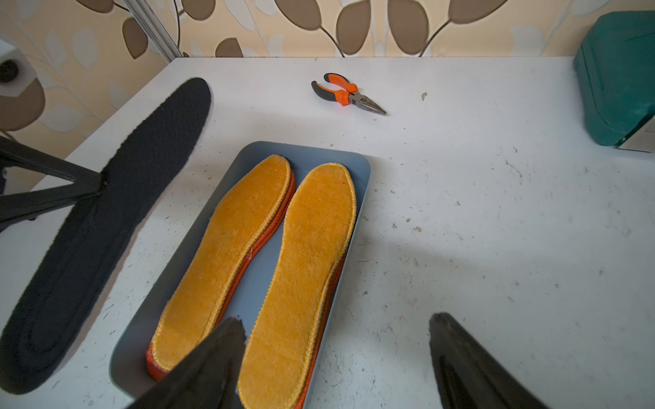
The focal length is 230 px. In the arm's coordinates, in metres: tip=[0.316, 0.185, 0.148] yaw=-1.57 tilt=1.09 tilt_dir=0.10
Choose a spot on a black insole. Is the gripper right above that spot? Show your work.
Black insole: pixel (85, 252)
Going straight down, the gripper lands at: (361, 354)
Offset right in the picture ≈ -0.180 m
Offset up in the picture ≈ 0.051 m
Picture right, in the arm's axes = (cos(yaw), sin(yaw)) = (cos(-1.57), sin(-1.57)) = (0.001, -1.000)
Picture up, in the arm's axes = (-sin(yaw), cos(yaw)) = (1.000, 0.001)
Move = offset right * picture right + offset up * picture up = -0.180 * (0.001, -1.000) + 0.051 * (1.000, 0.001) = (0.051, 0.180) m
New position = tip + move = (0.316, 0.185) + (0.051, 0.180) = (0.367, 0.365) m
Distance to move = sqrt(0.051^2 + 0.180^2) = 0.187 m
Lined up (within 0.02 m)? 0.187 >= 0.02, so no
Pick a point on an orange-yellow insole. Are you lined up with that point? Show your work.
Orange-yellow insole: pixel (319, 220)
Going straight down, the gripper lands at: (361, 354)
Offset right in the picture ≈ -0.035 m
Offset up in the picture ≈ 0.114 m
Picture right, in the arm's axes = (cos(yaw), sin(yaw)) = (cos(-1.57), sin(-1.57)) = (0.001, -1.000)
Picture up, in the arm's axes = (-sin(yaw), cos(yaw)) = (1.000, 0.001)
Move = offset right * picture right + offset up * picture up = -0.035 * (0.001, -1.000) + 0.114 * (1.000, 0.001) = (0.114, 0.035) m
New position = tip + move = (0.316, 0.185) + (0.114, 0.035) = (0.430, 0.220) m
Distance to move = sqrt(0.114^2 + 0.035^2) = 0.119 m
Lined up (within 0.02 m)? 0.119 >= 0.02, so no
